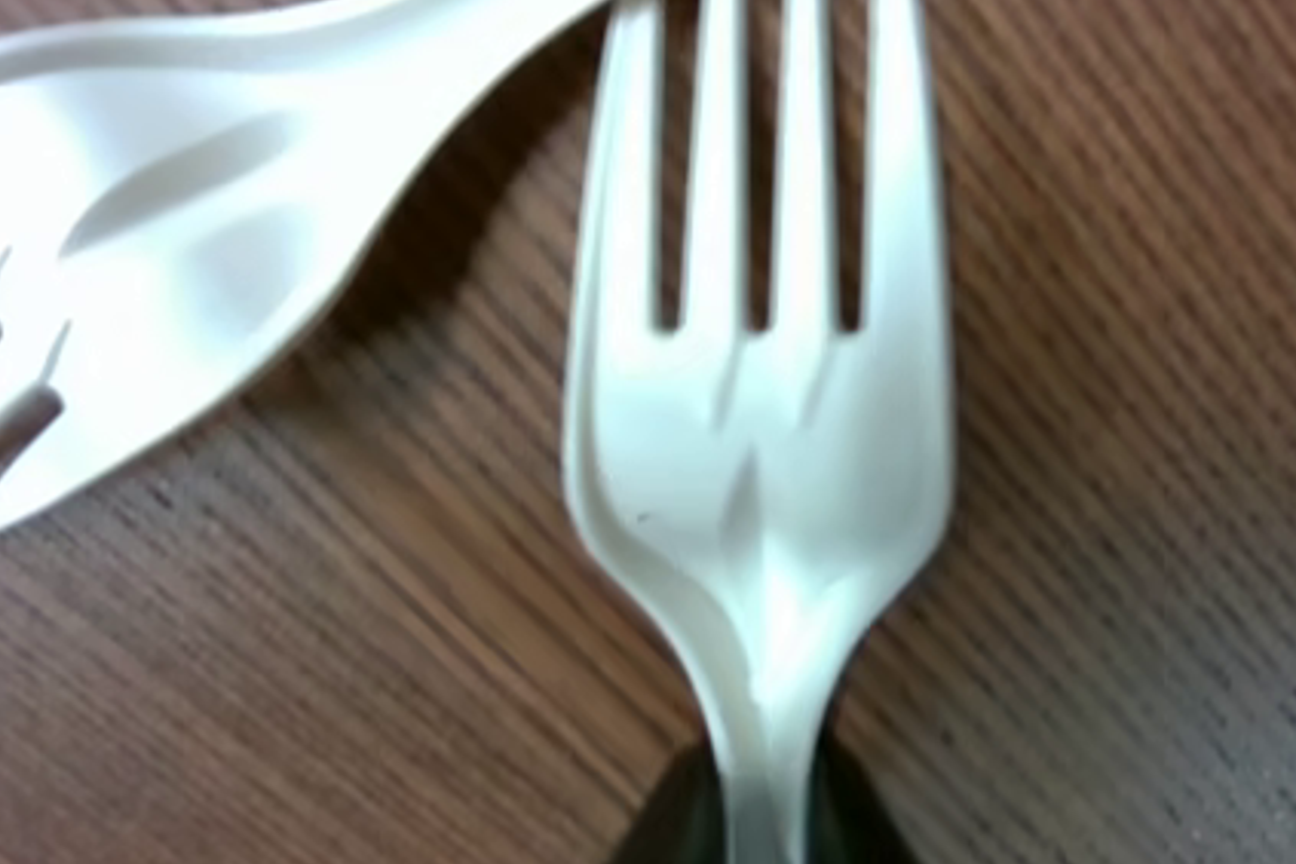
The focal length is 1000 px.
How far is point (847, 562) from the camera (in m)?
0.082
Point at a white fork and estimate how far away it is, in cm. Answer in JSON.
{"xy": [755, 442], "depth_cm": 8.1}
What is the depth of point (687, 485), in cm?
8.3
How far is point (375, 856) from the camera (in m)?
0.105
